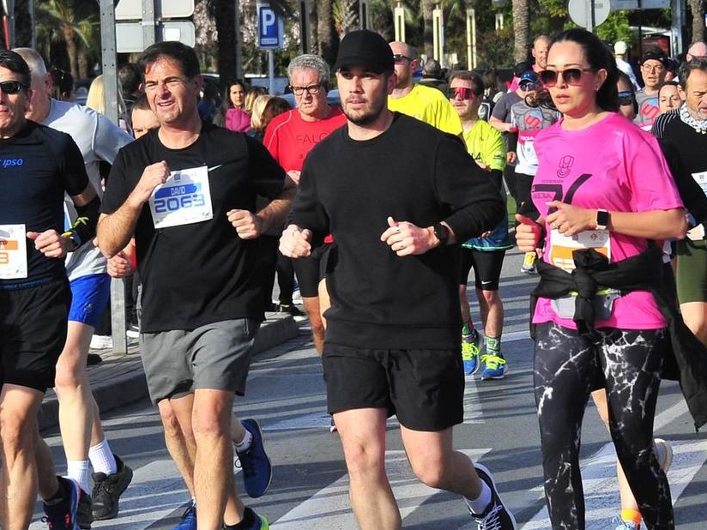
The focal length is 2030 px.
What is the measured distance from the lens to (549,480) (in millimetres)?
6474

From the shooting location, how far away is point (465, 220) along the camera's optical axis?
659 centimetres

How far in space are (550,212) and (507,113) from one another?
10439 mm

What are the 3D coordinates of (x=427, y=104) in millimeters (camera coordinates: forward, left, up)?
(11842, -435, 942)

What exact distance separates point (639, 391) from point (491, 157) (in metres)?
6.39

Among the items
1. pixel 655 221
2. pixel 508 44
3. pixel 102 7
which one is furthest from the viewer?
pixel 508 44

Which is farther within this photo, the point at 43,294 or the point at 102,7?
the point at 102,7

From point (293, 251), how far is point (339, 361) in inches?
15.5

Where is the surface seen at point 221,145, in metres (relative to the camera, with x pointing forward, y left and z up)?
(7.36, 0.48, 0.43)

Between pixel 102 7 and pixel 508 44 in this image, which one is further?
pixel 508 44

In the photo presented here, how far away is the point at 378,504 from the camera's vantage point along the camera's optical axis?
21.6 feet

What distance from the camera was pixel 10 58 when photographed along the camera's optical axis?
7.39m

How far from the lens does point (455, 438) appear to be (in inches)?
412

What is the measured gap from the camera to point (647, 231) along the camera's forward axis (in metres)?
6.43

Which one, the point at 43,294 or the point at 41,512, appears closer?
the point at 43,294

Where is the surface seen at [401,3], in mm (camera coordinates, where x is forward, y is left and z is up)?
(64602, -1524, 8393)

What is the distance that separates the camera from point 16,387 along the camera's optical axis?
7.13 metres

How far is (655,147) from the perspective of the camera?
21.8 ft

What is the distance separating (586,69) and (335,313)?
1.16 metres

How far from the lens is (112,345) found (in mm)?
13926

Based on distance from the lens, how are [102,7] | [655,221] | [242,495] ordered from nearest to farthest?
1. [655,221]
2. [242,495]
3. [102,7]

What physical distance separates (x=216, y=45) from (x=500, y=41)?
1321 inches

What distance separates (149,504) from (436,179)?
2.92 meters
